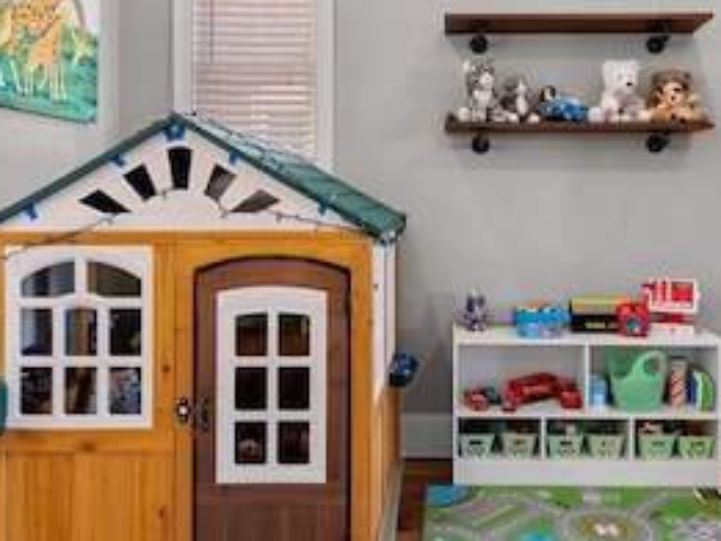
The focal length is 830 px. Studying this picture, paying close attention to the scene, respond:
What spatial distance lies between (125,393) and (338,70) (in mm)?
1828

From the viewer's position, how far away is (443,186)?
3773mm

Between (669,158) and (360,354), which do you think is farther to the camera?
(669,158)

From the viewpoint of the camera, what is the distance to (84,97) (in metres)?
3.45

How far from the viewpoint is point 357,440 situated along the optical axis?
2.52 m

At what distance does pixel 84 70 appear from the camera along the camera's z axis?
11.2 ft

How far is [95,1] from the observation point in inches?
138

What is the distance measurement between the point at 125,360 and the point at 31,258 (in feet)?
1.32

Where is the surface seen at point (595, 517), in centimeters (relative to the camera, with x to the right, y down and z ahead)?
(88, 90, 312)

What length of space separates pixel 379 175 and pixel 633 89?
123 cm

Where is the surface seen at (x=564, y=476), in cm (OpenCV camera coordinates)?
(85, 83, 343)

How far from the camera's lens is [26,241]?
8.30 feet

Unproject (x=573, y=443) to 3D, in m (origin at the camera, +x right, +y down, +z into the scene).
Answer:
(0.89, 0.70, 3.43)

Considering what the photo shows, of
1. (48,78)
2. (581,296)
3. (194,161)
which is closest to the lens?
(194,161)

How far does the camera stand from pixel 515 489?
3429mm

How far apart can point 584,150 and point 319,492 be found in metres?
2.00

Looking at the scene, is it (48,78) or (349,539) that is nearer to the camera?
(349,539)

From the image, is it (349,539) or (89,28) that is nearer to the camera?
(349,539)

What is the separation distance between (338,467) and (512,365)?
143cm

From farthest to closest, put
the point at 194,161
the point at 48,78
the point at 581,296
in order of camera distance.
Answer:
the point at 581,296
the point at 48,78
the point at 194,161

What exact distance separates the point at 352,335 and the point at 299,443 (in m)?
0.35

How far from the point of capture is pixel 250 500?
257 cm

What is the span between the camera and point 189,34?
12.5 ft
